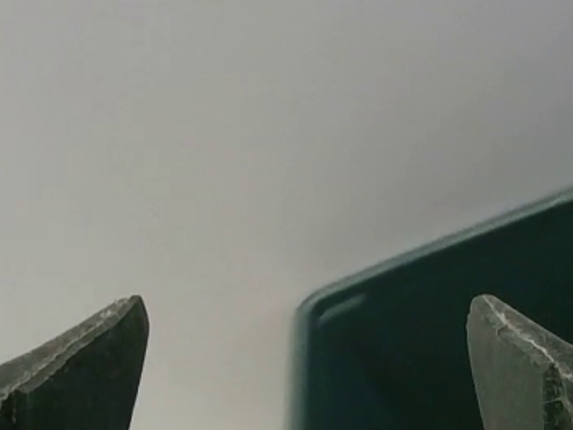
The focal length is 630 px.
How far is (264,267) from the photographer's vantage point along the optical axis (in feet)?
1.47

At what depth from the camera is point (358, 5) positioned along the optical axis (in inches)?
14.22

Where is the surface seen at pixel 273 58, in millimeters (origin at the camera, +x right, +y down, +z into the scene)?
(-7, -93, 378)

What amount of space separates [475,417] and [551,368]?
0.44 m

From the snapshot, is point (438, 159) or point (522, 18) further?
point (438, 159)

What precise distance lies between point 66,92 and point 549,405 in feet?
1.19

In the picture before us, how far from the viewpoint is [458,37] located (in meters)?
0.37

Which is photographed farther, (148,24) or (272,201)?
(272,201)

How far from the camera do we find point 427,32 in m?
0.37

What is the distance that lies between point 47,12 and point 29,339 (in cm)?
24.7

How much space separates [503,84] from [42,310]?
0.36 metres

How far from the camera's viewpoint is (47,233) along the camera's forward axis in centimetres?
44.0

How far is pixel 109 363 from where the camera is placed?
0.13 metres

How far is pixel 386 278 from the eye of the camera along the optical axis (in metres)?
0.43

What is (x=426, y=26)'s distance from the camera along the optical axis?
365mm

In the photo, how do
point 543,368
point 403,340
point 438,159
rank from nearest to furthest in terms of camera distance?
point 543,368 < point 438,159 < point 403,340

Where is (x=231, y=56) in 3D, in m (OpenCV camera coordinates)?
(-0.032, -0.094, 0.379)

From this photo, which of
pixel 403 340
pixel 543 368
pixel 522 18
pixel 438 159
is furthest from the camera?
pixel 403 340

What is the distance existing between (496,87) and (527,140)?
0.04 metres

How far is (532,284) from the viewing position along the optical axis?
16.94 inches

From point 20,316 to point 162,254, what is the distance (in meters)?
0.12

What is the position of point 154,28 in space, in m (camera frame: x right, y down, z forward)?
(-0.076, -0.108, 0.371)

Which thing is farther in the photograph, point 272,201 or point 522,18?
point 272,201
